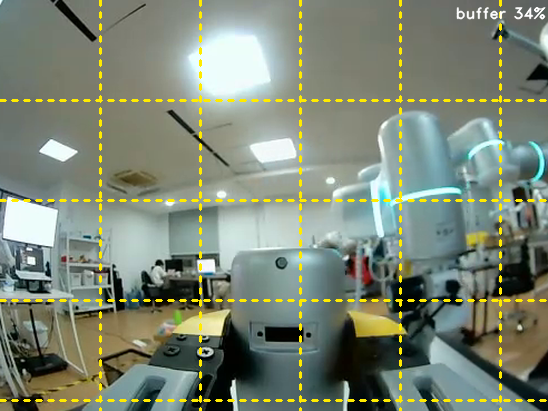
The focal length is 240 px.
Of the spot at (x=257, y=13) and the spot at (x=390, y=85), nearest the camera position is the spot at (x=257, y=13).
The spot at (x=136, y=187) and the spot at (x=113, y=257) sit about 1.61 metres from each other.
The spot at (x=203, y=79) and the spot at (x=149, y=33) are 0.69 metres apart.
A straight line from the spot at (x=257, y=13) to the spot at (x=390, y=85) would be 1.57 metres long.
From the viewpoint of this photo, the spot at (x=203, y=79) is 1.85 metres away.
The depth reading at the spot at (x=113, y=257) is 4.16 metres.
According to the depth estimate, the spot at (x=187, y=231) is 5.66 metres from the camera.
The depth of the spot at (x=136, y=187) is 4.31 metres.
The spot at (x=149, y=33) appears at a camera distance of 1.31 metres.
